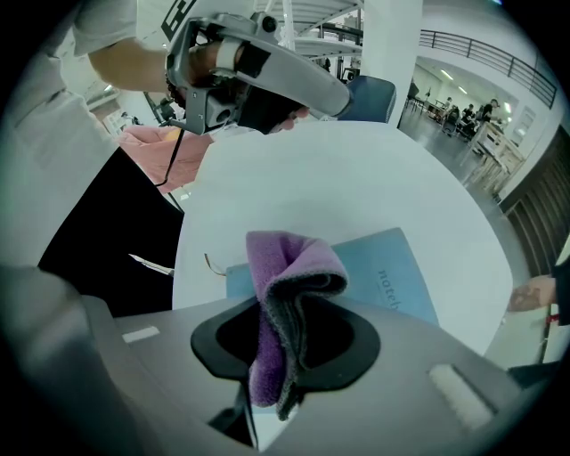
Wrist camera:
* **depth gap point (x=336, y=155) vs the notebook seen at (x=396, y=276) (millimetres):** 126
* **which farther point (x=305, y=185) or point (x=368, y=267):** point (x=305, y=185)
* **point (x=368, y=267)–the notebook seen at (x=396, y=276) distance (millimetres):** 38
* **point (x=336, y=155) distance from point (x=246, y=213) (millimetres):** 211
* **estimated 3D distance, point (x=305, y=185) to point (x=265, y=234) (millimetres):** 121
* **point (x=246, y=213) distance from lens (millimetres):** 191
